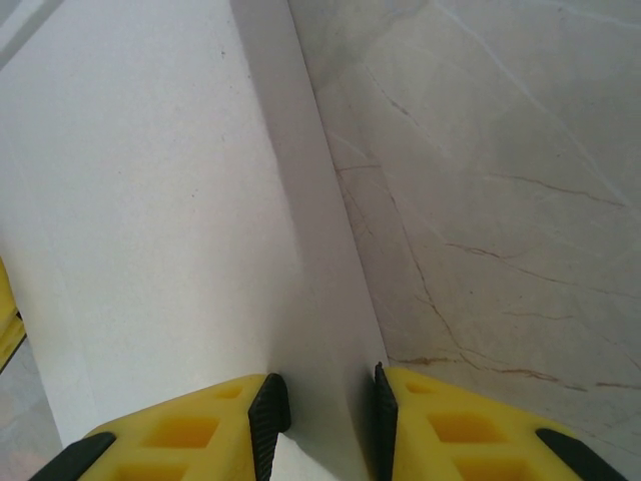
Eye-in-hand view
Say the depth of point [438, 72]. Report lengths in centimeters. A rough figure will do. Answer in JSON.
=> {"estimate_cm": 8}
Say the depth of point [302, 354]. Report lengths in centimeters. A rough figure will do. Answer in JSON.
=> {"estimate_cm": 8}
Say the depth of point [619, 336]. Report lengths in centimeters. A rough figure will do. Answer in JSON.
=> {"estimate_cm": 8}
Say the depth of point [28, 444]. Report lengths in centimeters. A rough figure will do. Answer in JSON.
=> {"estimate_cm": 24}
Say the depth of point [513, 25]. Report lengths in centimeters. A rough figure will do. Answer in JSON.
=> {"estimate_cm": 7}
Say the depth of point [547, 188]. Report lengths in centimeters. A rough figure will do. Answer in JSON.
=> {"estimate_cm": 8}
